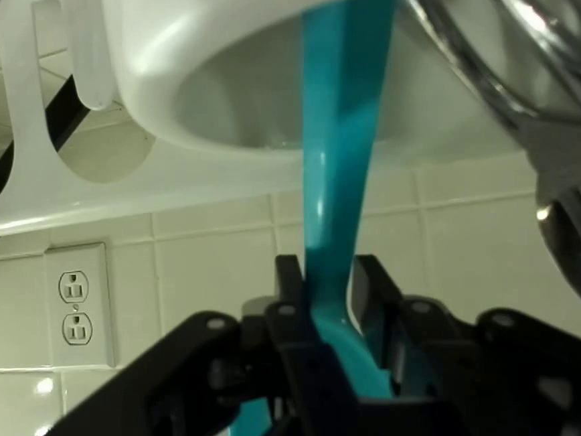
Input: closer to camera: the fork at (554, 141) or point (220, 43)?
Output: Point (220, 43).
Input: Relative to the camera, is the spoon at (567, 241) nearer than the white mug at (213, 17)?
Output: No.
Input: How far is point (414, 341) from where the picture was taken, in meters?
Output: 0.114 m.
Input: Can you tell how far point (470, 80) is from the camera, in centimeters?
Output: 13.4 cm.
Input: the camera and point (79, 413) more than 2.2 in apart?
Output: Yes.
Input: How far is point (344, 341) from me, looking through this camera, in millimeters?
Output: 169 mm.
